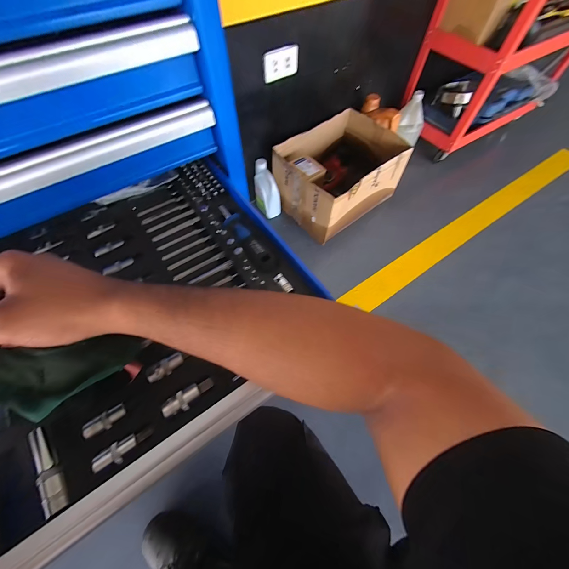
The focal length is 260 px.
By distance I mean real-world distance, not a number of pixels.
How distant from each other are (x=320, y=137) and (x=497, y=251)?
853mm

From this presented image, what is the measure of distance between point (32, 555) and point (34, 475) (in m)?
0.07

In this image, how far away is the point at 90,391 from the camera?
263mm

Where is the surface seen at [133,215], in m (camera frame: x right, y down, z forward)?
(-0.229, -0.104, 0.393)

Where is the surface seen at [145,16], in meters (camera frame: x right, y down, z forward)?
(-0.143, -0.276, 0.267)

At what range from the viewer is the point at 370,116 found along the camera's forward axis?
3.685ft

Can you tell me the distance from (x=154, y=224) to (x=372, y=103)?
1139mm

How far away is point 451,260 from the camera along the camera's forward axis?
1.06 m

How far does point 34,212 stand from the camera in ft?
1.08

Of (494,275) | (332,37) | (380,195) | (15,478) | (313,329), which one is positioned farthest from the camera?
(332,37)

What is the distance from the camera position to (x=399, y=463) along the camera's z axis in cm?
16.0

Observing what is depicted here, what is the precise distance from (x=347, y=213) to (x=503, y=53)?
77.4cm

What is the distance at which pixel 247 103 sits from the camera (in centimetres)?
87.2

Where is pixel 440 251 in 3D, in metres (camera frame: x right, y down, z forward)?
(0.630, -0.133, 1.055)

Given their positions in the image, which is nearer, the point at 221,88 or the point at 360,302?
the point at 221,88

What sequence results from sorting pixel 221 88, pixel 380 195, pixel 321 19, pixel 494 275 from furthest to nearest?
1. pixel 380 195
2. pixel 494 275
3. pixel 321 19
4. pixel 221 88

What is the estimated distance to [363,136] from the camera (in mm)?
1131

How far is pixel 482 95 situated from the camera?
103.2 cm

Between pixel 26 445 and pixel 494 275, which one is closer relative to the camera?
pixel 26 445

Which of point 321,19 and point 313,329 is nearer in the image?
point 313,329

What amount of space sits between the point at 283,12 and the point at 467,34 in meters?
0.79

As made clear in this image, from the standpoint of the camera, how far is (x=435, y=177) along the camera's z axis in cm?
127.1

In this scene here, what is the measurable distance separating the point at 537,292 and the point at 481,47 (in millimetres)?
945
